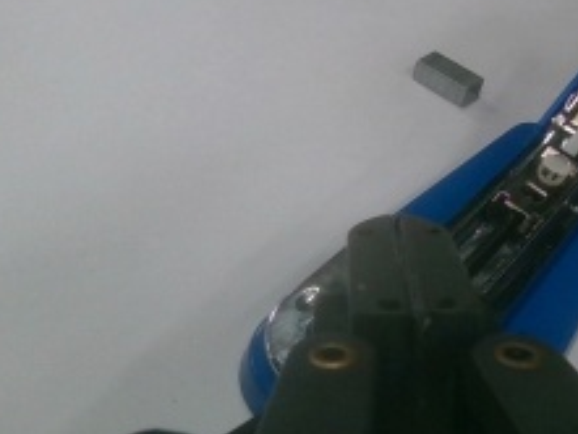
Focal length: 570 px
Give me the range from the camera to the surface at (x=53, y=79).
203mm
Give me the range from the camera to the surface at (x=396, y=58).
231mm
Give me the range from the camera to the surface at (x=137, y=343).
135mm
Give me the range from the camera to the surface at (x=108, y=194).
167mm
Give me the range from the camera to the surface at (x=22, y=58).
209mm
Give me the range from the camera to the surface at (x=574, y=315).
135mm
